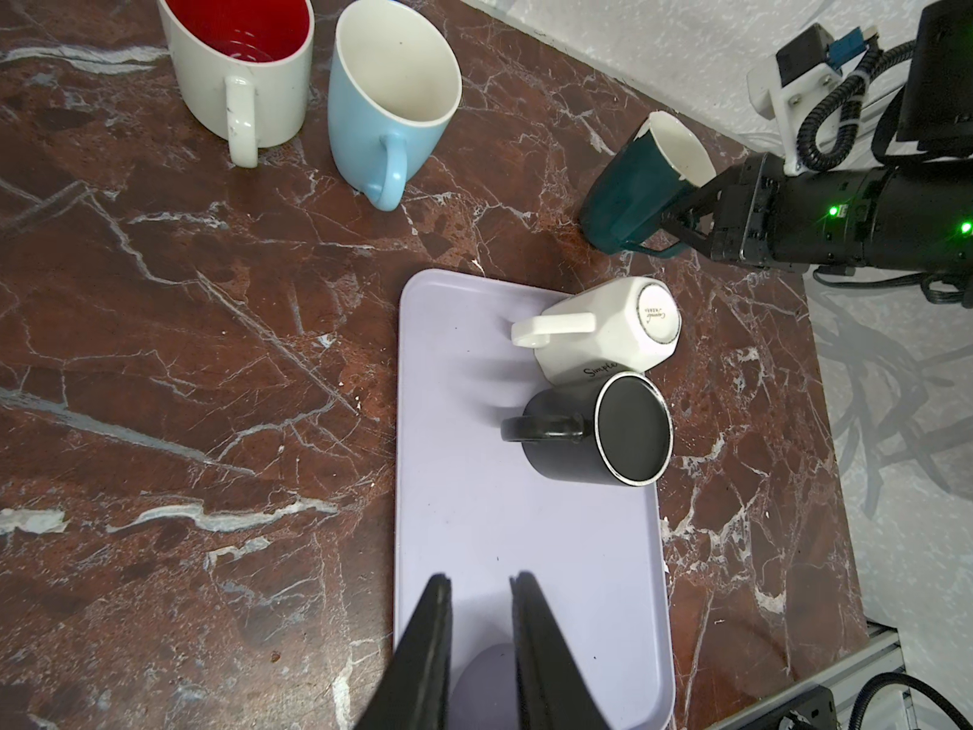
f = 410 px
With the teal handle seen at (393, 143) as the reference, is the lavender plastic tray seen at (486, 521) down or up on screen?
Down

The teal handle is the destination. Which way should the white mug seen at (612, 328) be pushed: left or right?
Left

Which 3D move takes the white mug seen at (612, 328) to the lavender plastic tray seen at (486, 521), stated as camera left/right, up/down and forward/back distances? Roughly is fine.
Left: 96 millimeters, down: 148 millimeters, forward: 28 millimeters

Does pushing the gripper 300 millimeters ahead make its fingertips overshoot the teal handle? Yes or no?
Yes

